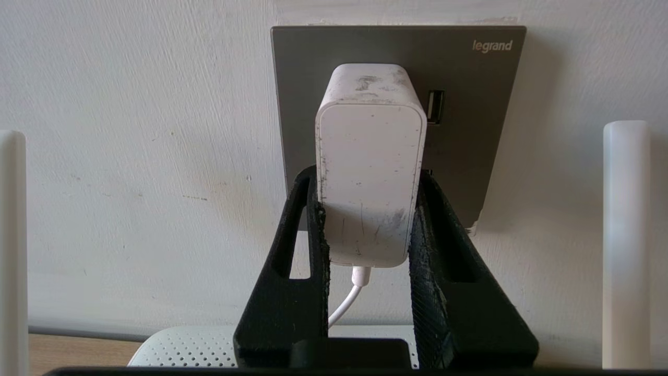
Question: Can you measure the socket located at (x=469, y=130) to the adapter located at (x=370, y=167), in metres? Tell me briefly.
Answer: From the socket located at (x=469, y=130) to the adapter located at (x=370, y=167) it is 0.061 metres.

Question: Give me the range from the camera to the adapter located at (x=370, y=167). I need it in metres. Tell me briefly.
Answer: The adapter located at (x=370, y=167) lies at roughly 0.101 metres from the camera.

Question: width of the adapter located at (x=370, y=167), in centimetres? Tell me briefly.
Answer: The adapter located at (x=370, y=167) is approximately 3.1 centimetres in width.

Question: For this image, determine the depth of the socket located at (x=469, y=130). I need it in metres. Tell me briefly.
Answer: The distance between the lens and the socket located at (x=469, y=130) is 0.138 metres.

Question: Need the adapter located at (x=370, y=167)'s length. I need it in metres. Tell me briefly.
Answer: Judging from the image, the adapter located at (x=370, y=167) is about 0.072 metres long.

